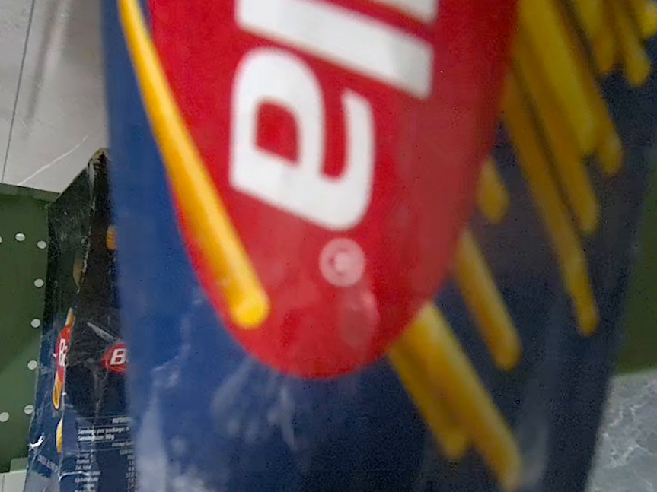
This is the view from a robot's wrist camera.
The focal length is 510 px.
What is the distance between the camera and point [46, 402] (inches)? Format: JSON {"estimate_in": 13.6}
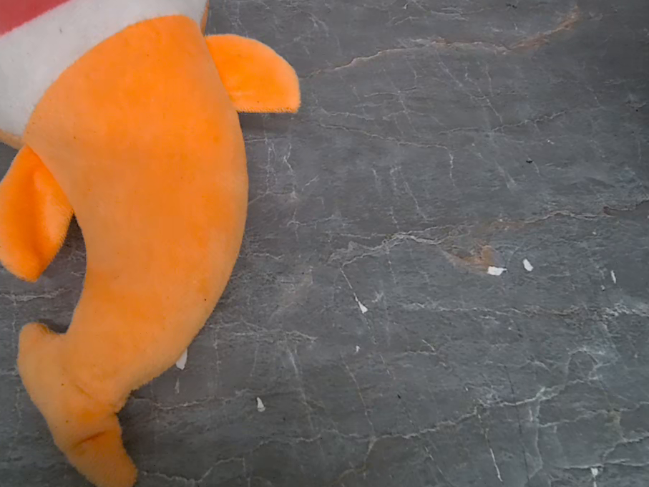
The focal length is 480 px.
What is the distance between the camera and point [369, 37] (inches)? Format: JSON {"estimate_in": 11.8}
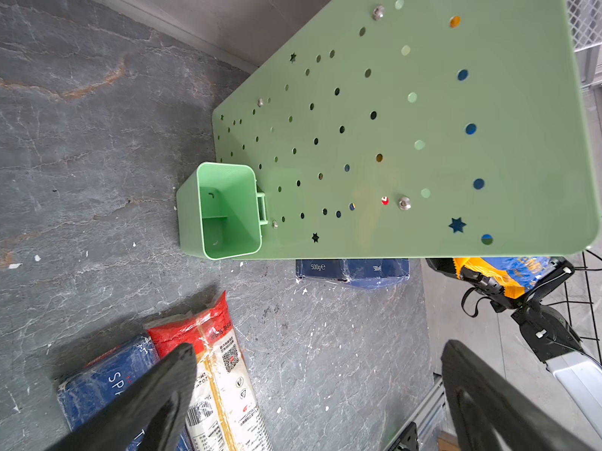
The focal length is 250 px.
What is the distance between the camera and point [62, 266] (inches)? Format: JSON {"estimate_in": 10.3}
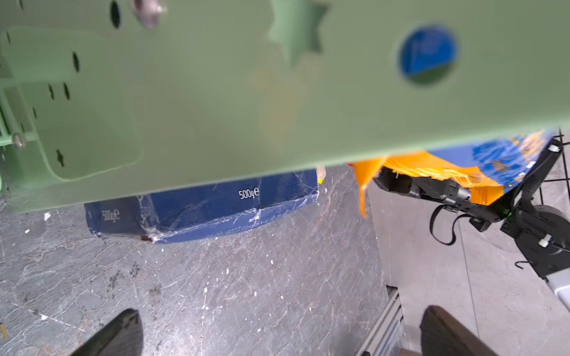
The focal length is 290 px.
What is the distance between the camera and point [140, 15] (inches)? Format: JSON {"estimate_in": 2.3}
